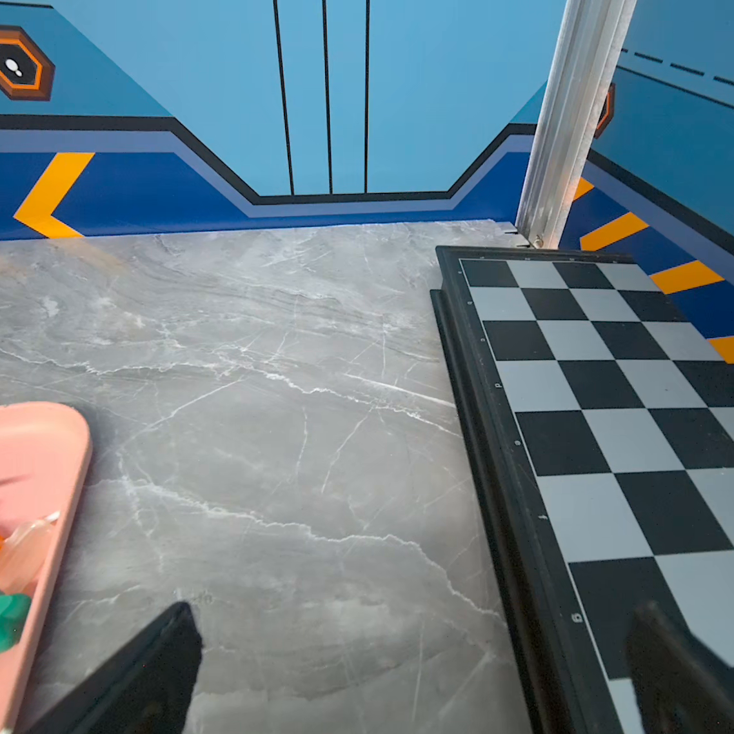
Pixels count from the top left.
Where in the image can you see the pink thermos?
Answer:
Pink thermos not found.
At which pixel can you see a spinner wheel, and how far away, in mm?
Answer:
Not in view.
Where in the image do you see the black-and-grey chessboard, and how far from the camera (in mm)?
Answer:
(677,435), 211mm
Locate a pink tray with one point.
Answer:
(29,435)
